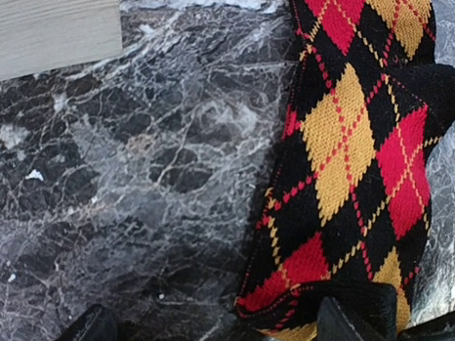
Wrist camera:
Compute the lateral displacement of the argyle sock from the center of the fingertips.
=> 4.5 centimetres right
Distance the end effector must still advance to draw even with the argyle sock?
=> about 2.7 centimetres
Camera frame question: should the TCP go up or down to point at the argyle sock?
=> up
